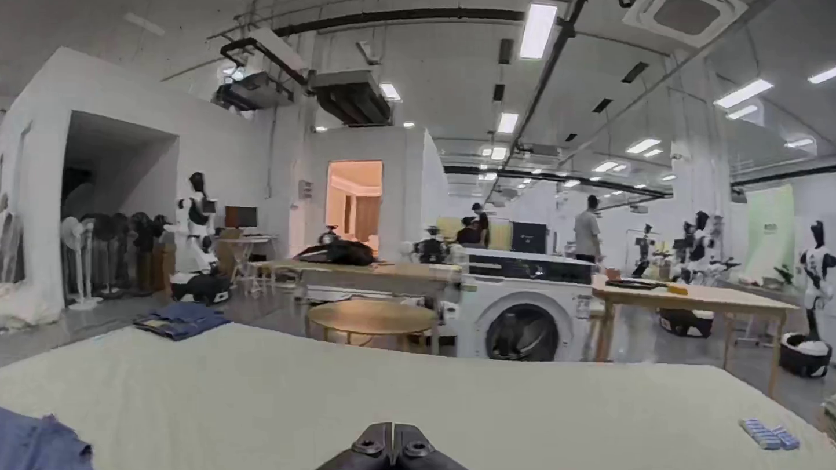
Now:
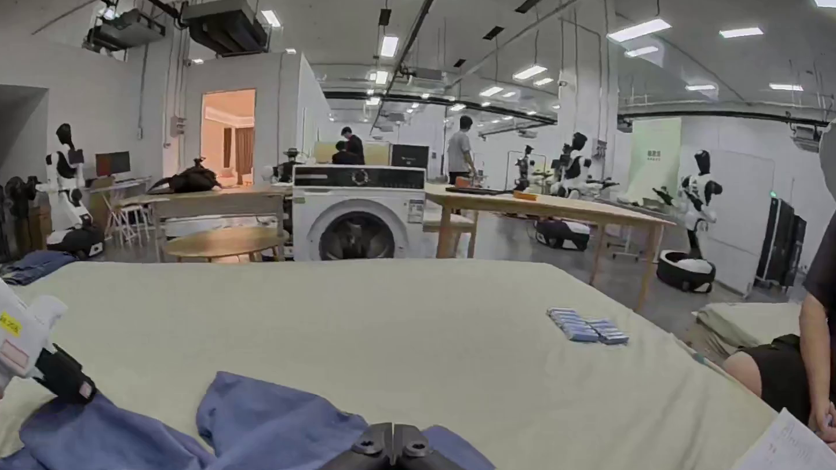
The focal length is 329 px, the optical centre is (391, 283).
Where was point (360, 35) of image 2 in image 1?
[474, 110]
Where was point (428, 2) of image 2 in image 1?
[545, 78]
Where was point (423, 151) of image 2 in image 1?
[541, 229]
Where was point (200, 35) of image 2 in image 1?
[328, 103]
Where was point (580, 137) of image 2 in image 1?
[702, 216]
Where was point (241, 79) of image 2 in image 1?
[367, 151]
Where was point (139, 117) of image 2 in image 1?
[267, 177]
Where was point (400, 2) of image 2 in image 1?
[514, 77]
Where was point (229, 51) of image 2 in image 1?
[355, 122]
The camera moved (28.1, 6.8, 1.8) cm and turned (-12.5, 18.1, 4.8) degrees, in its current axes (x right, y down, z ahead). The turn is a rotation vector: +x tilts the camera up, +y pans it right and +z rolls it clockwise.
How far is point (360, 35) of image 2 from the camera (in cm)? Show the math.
In image 1: (474, 110)
Lens distortion: too large to triangulate
Estimated depth ≈ 673.9 cm
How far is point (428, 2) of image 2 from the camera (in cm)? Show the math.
In image 1: (545, 78)
Lens distortion: too large to triangulate
Estimated depth ≈ 398.2 cm
